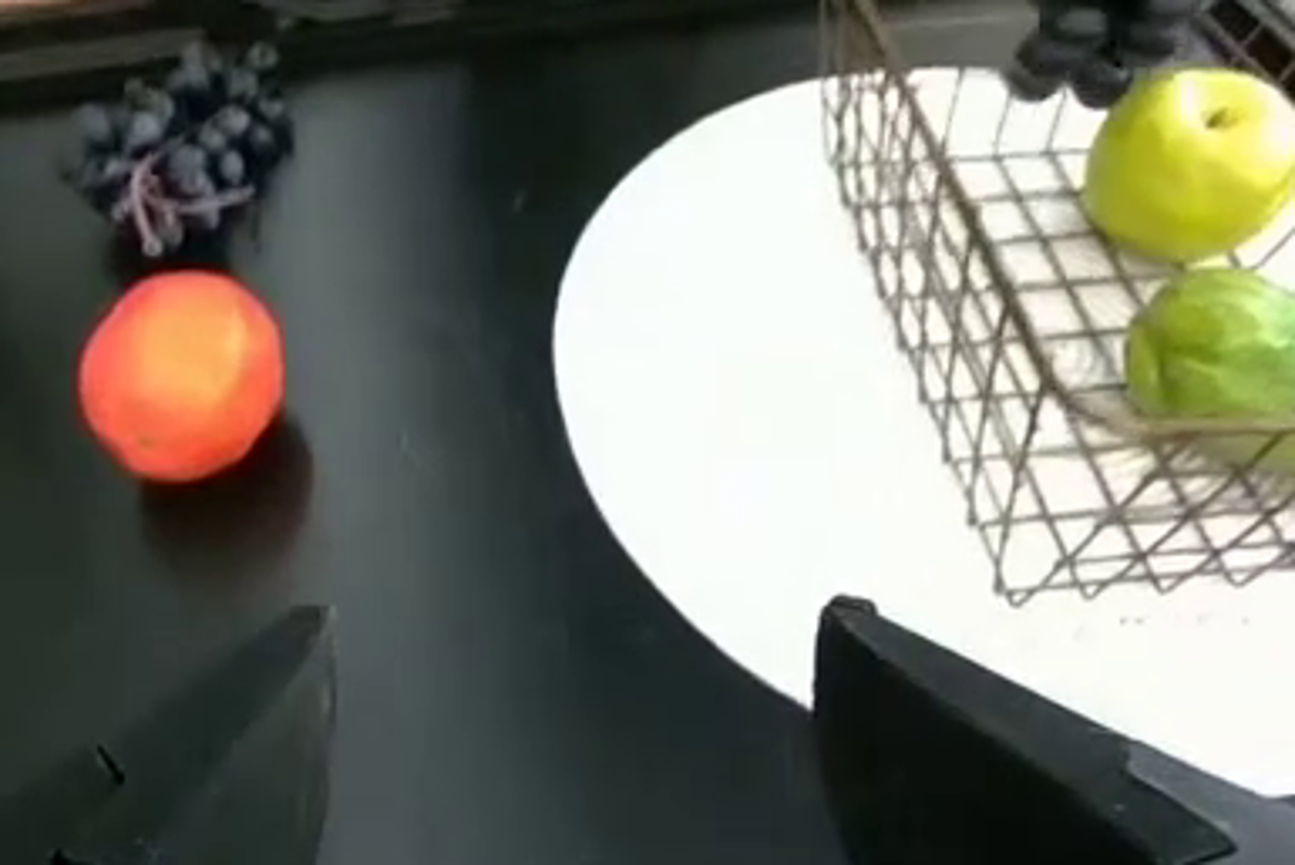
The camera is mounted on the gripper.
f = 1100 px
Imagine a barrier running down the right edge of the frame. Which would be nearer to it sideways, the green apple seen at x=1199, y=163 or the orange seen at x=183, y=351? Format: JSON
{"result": "the green apple"}

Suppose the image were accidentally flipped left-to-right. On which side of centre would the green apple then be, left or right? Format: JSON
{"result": "left"}

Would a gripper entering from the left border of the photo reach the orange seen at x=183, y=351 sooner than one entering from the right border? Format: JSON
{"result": "yes"}

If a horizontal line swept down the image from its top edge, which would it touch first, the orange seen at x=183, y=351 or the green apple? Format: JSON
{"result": "the green apple"}

